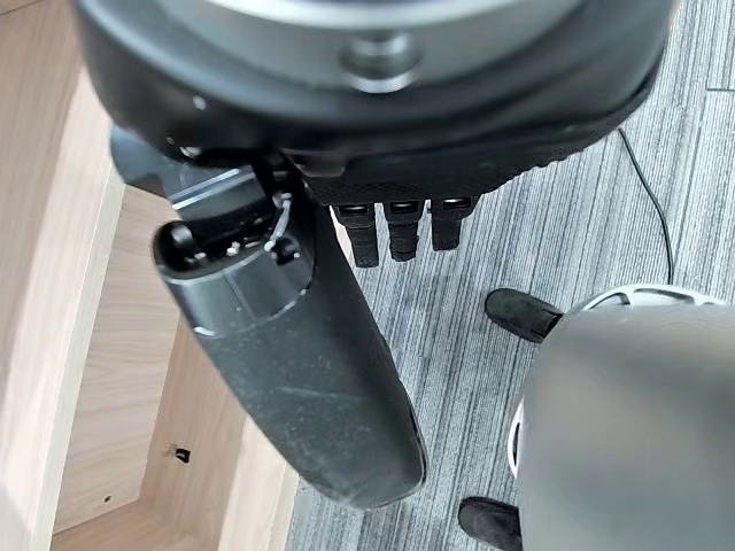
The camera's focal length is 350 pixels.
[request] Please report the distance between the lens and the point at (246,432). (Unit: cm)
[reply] 60.3 cm
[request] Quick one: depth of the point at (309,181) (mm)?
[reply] 68 mm
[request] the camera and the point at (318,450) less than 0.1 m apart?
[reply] yes
